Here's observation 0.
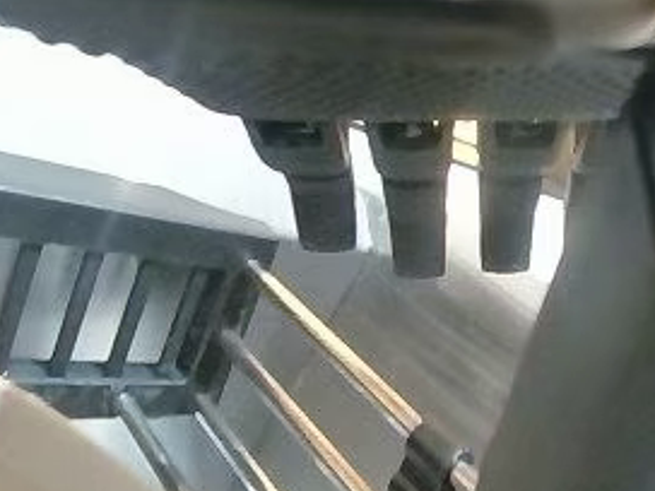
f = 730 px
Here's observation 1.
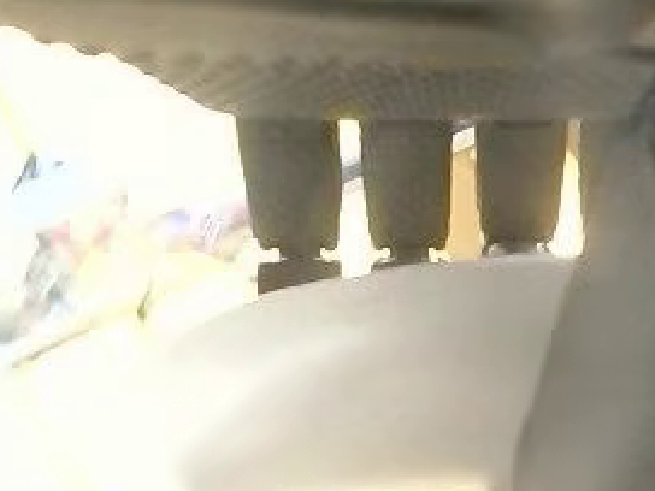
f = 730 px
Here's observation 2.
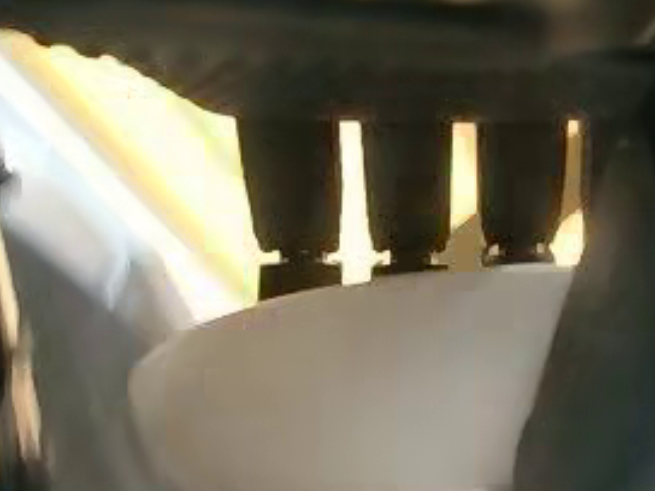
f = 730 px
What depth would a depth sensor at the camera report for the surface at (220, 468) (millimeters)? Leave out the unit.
107
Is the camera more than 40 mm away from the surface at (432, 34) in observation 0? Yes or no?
Yes.
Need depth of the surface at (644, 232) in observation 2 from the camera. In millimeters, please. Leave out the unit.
60
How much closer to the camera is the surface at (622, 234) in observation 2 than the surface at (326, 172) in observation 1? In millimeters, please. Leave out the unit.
59
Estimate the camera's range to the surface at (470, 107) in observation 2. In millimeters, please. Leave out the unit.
75
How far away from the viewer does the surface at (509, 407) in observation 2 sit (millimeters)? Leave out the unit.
84
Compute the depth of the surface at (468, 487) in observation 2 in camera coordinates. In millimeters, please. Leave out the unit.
85
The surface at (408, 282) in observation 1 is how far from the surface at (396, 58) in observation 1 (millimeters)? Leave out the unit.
35
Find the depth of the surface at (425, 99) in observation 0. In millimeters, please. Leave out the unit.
76
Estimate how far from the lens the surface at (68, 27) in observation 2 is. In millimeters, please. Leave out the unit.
69
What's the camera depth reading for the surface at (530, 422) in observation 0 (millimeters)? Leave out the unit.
62
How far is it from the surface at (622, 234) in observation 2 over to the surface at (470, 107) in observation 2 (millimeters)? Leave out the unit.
21
